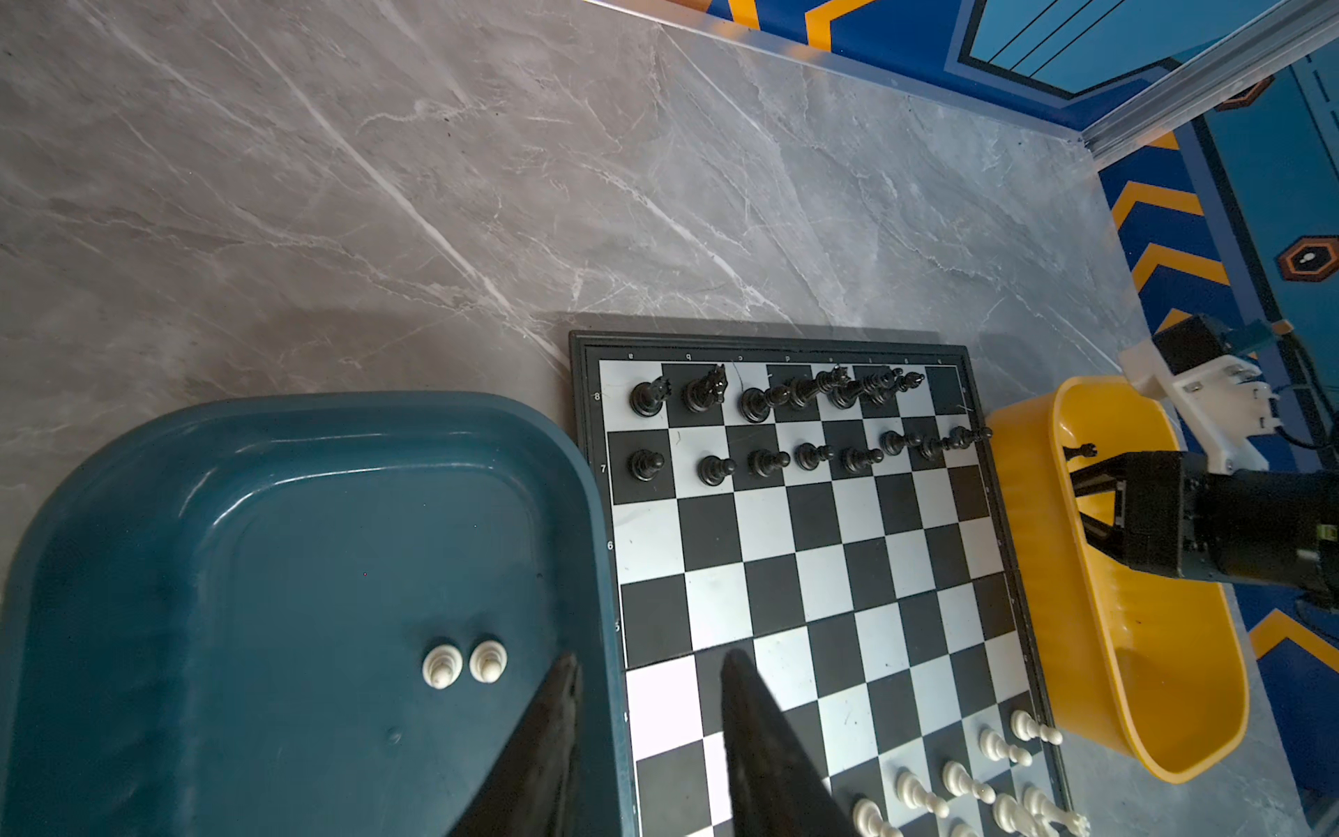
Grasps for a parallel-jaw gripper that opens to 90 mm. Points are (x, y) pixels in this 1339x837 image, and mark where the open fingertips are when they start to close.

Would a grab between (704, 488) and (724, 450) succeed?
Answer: Yes

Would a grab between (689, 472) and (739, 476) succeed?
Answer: Yes

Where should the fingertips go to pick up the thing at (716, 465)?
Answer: [[690, 467], [737, 470]]

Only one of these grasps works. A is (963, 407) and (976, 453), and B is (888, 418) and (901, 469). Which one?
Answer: B

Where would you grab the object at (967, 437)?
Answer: [[934, 421], [944, 474]]

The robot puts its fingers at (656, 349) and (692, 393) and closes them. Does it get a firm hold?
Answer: No

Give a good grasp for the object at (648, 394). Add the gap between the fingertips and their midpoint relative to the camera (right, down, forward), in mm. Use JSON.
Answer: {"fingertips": [[630, 365], [668, 427]], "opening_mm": 37, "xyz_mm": [-2, -7, 251]}

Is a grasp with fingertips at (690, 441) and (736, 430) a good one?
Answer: No

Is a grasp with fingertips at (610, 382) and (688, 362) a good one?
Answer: No

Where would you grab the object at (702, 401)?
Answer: [[665, 401], [736, 385]]

